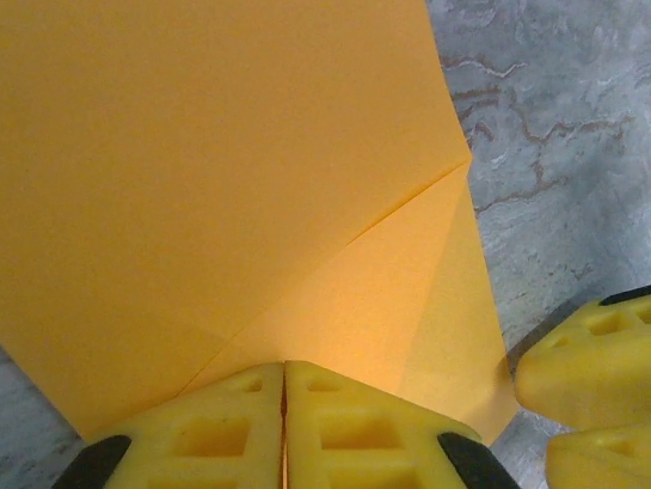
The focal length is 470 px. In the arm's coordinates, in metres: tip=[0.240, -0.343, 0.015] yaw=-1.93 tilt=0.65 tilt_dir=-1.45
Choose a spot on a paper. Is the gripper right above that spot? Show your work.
Paper: pixel (184, 138)
Where the gripper would land: (278, 385)
Error right in the image: about -0.020 m
Error up in the image: about 0.049 m
Image right, in the arm's axes = (cos(yaw), sin(yaw)) = (cos(-1.93), sin(-1.93)) = (-0.352, -0.936)
Image up, in the arm's axes = (-sin(yaw), cos(yaw)) = (0.936, -0.352)
Move = error right * image right + error up * image up = -0.020 * (-0.352, -0.936) + 0.049 * (0.936, -0.352) = (0.053, 0.001) m
Target = tip + move = (0.240, -0.343) + (0.053, 0.001) = (0.293, -0.342) m
Distance to move = sqrt(0.053^2 + 0.001^2) = 0.053 m
Lined up (within 0.02 m)? 0.053 >= 0.02, so no
